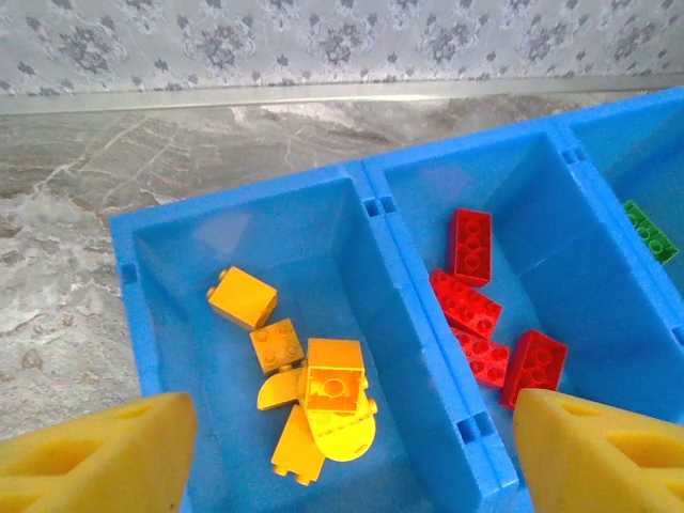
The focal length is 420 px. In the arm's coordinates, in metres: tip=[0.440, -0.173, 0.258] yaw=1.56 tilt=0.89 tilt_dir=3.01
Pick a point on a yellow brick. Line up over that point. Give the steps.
Yellow brick: pixel (241, 298)
Going straight down, the gripper lands at: (306, 439)
Offset right in the image ≈ -0.051 m
Offset up in the image ≈ 0.092 m
Image right, in the arm's axes = (cos(yaw), sin(yaw)) = (cos(1.56), sin(1.56)) = (0.011, 1.000)
Image up, in the arm's axes = (-sin(yaw), cos(yaw)) = (-1.000, 0.011)
Move = offset right * image right + offset up * image up = -0.051 * (0.011, 1.000) + 0.092 * (-1.000, 0.011) = (-0.093, -0.050) m
New position = tip + move = (0.440, -0.173) + (-0.093, -0.050) = (0.347, -0.223) m
Length of the move = sqrt((-0.093)^2 + (-0.050)^2) = 0.106 m
Lined up already (within 0.02 m)? 0.106 >= 0.02, so no
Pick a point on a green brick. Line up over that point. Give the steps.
Green brick: pixel (654, 237)
Going straight down, the gripper lands at: (306, 439)
Offset right in the image ≈ 0.319 m
Offset up in the image ≈ 0.175 m
Image right, in the arm's axes = (cos(yaw), sin(yaw)) = (cos(1.56), sin(1.56)) = (0.011, 1.000)
Image up, in the arm's axes = (-sin(yaw), cos(yaw)) = (-1.000, 0.011)
Move = offset right * image right + offset up * image up = 0.319 * (0.011, 1.000) + 0.175 * (-1.000, 0.011) = (-0.171, 0.321) m
New position = tip + move = (0.440, -0.173) + (-0.171, 0.321) = (0.269, 0.148) m
Length of the move = sqrt((-0.171)^2 + 0.321^2) = 0.364 m
Lined up already (within 0.02 m)? 0.364 >= 0.02, so no
